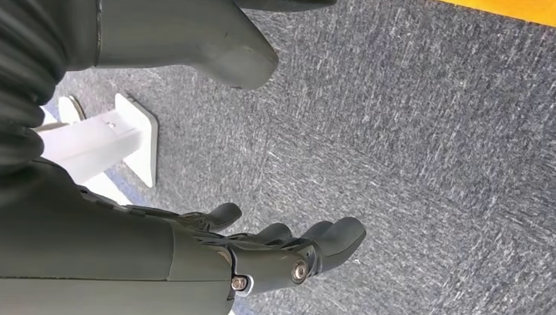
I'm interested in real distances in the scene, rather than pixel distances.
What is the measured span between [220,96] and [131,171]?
0.58 m

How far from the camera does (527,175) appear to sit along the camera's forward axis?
1.531 ft

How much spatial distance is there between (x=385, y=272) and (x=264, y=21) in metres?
0.54

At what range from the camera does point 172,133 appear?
3.283 feet

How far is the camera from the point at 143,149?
1051 millimetres

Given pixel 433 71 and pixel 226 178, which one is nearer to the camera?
pixel 433 71

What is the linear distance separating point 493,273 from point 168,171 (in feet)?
2.84

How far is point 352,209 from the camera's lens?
66.6 centimetres

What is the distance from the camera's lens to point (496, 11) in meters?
0.44

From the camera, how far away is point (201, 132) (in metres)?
0.91

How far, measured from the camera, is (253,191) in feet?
2.73

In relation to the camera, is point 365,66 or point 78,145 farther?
point 78,145

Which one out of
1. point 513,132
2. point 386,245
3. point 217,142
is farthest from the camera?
point 217,142

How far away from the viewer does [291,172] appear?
740 mm

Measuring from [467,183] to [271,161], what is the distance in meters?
0.39

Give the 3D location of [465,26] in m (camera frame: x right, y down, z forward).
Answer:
(0.257, -0.180, 0.470)

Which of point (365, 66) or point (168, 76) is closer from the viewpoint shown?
point (365, 66)

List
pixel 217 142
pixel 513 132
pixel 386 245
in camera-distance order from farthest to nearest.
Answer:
pixel 217 142, pixel 386 245, pixel 513 132

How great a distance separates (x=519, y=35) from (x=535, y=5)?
0.119 ft

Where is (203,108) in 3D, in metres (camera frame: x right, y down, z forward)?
(-0.191, -0.125, 0.877)

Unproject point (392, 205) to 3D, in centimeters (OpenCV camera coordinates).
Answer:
(20.0, 8.4, 61.1)

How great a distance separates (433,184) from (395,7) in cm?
28.4

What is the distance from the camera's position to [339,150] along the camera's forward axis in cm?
65.2
